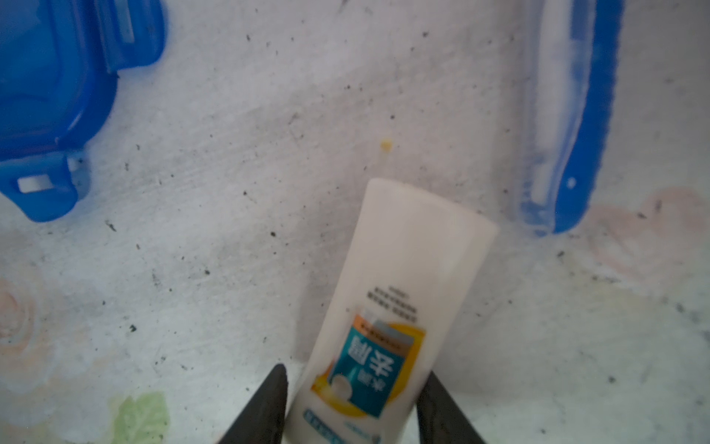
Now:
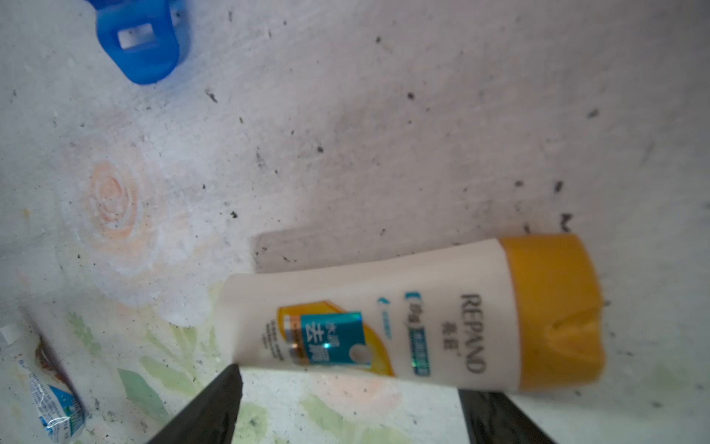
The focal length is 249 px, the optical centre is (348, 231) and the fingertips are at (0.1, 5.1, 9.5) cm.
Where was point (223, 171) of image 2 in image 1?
[122, 289]
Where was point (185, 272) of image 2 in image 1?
[84, 385]
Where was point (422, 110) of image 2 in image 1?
[283, 244]
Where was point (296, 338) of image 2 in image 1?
out of view
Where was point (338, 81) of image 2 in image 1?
[217, 220]
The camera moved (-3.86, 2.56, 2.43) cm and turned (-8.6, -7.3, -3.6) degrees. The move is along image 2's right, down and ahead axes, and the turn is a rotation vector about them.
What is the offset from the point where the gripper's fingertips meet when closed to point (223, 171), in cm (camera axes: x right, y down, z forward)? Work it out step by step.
Match in image 1: (122, 289)
Lens distortion: small, but non-square pixels can throw off triangulation
Depth ≈ 11.3 cm
Right of the camera ≈ -5.7 cm
Down from the camera ≈ -2.5 cm
From the fingertips = (right, down, depth) − fingertips = (-5.7, -2.5, 11.3) − (0.1, 5.1, 9.5) = (-5.8, -7.6, 1.8) cm
Would closing now pinch that exact spot? no
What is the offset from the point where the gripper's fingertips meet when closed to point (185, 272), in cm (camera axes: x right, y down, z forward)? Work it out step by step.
Match in image 1: (84, 385)
Lens distortion: small, but non-square pixels can throw off triangulation
Depth ≈ 13.6 cm
Right of the camera = (x − centre x) × depth / focal length = (185 − 348) × 13.6 / 249 = -8.9 cm
Down from the camera = (y − centre y) × depth / focal length = (272 − 231) × 13.6 / 249 = 2.2 cm
From the fingertips = (right, down, depth) − fingertips = (-8.9, 2.2, 13.6) − (0.1, 5.1, 9.5) = (-9.0, -2.9, 4.1) cm
Would closing now pinch that exact spot? no
